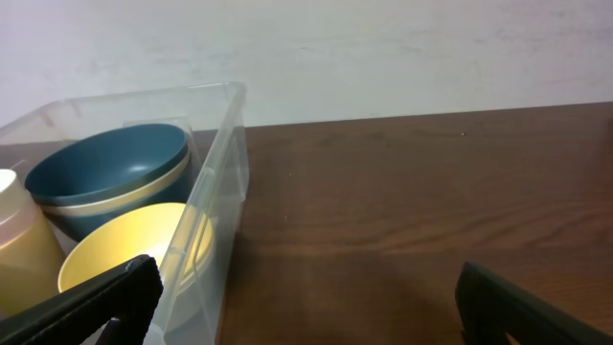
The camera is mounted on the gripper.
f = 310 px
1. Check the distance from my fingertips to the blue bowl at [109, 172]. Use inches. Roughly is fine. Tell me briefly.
The separation between the fingertips and the blue bowl at [109, 172] measures 15 inches.
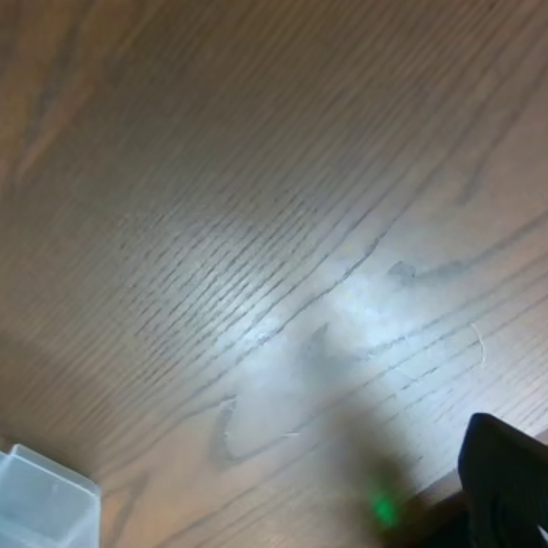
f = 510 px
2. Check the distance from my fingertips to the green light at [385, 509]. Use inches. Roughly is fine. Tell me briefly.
The separation between the fingertips and the green light at [385, 509] measures 13 inches.
